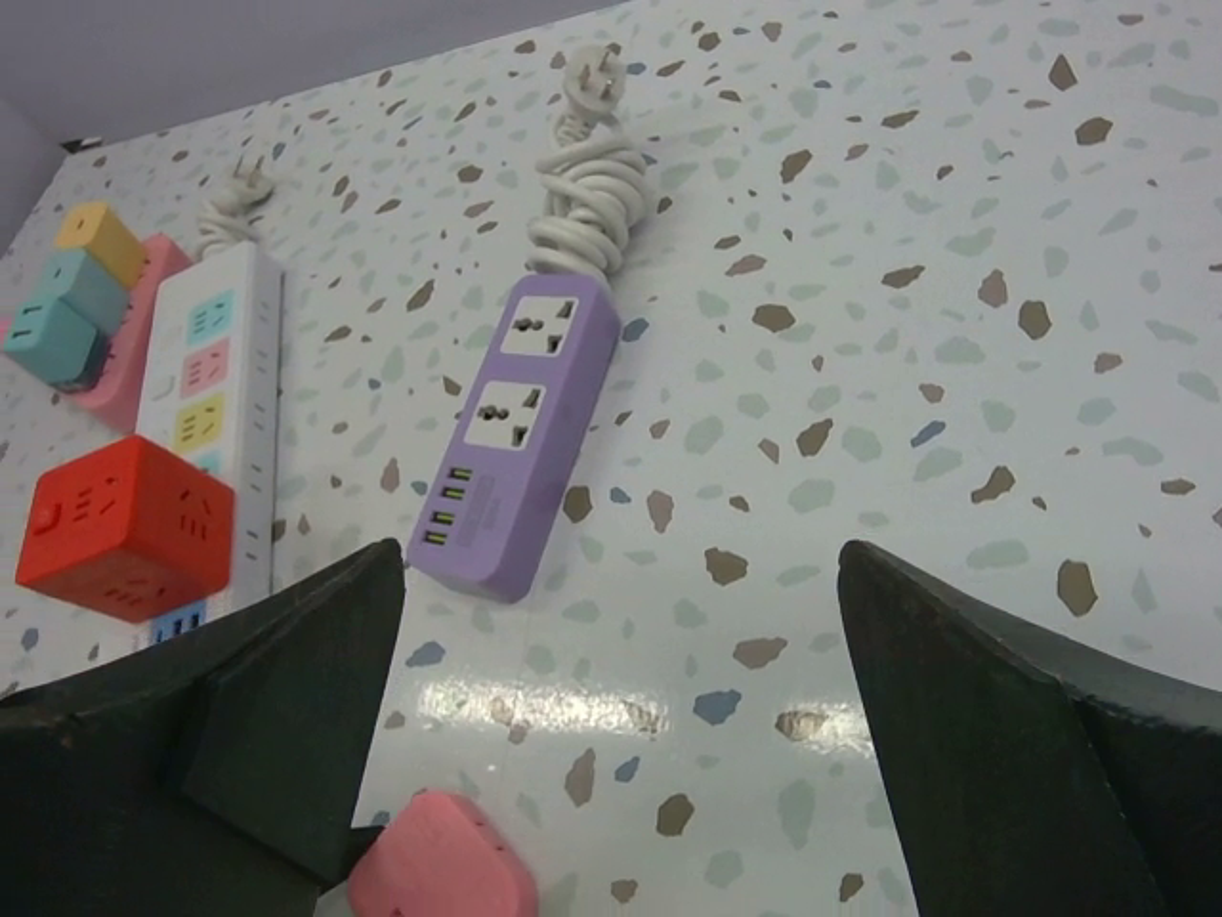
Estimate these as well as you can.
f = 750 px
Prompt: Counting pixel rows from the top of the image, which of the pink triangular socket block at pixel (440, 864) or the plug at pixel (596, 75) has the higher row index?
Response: the pink triangular socket block

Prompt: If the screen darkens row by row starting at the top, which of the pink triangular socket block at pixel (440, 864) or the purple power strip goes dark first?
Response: the purple power strip

